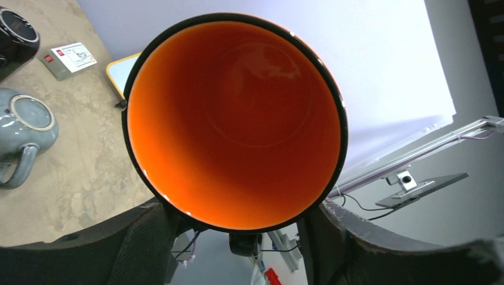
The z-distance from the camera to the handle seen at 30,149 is 319 mm.
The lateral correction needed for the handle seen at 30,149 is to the left.
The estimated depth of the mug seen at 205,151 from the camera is 137 mm.
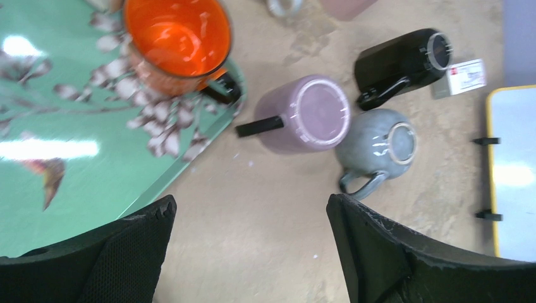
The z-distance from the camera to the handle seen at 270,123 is 278 mm.
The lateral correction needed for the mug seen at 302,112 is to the right.
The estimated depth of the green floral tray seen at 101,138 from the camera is 268 mm.
